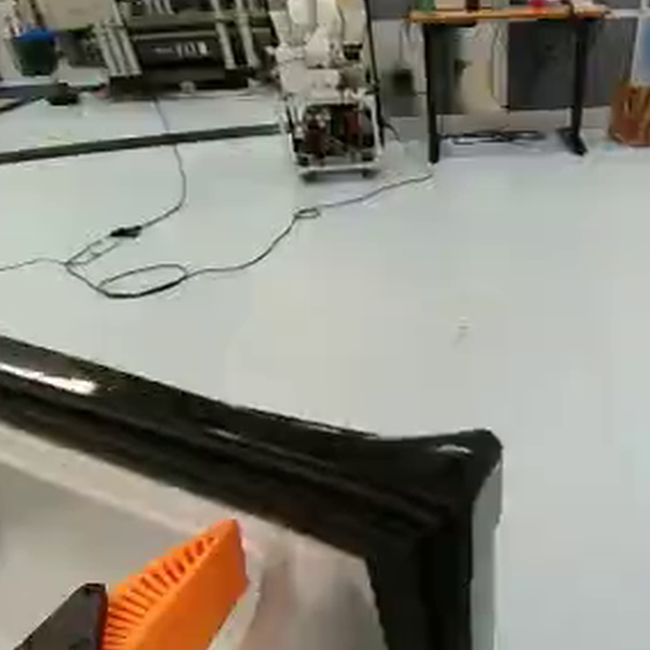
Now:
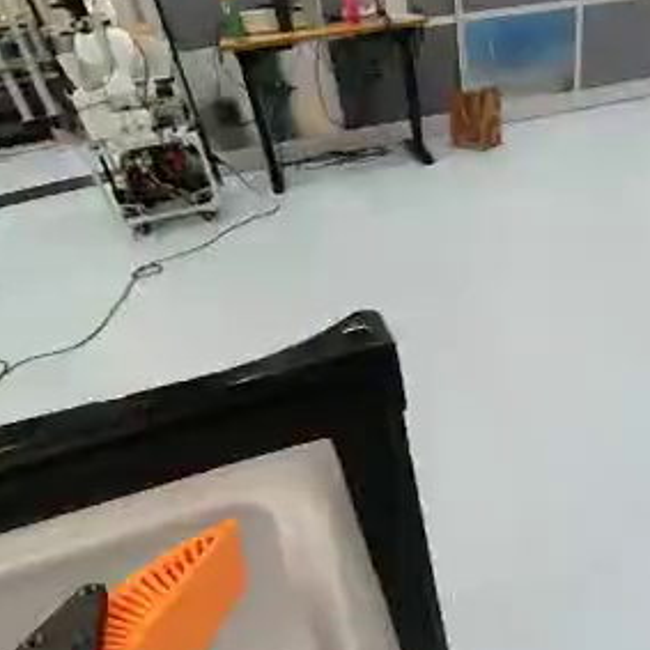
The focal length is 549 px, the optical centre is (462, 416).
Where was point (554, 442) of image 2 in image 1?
[645, 430]
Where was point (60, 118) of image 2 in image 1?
[257, 70]
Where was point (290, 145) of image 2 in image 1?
[452, 119]
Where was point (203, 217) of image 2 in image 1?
[363, 174]
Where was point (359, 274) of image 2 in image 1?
[491, 253]
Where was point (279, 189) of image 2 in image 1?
[434, 159]
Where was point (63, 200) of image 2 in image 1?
[250, 142]
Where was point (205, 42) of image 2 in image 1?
[397, 13]
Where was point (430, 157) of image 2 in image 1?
[583, 148]
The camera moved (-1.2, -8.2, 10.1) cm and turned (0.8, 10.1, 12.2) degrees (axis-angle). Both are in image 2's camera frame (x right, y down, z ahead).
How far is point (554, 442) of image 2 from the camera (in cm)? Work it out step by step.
In image 1: (645, 430)
Lens distortion: small
Corrected for the turn = (645, 430) rotated by (-0.8, -10.1, -12.2) degrees = (543, 410)
Parallax in y = 410 - 442 = -32 px
Pixels from centre = 410 - 416 = -6 px
Depth = (focal length · move down - pixels from centre · move ahead) / parallax = (549 · (-8.2) - (-6) · 10.1) / (-32) = (-4501.8 - (-60.6)) / (-32) = -4441.2 / (-32) = 138.8 cm
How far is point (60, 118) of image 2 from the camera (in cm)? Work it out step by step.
In image 1: (257, 70)
Lens distortion: too large to triangulate
Depth ≈ 483.1 cm
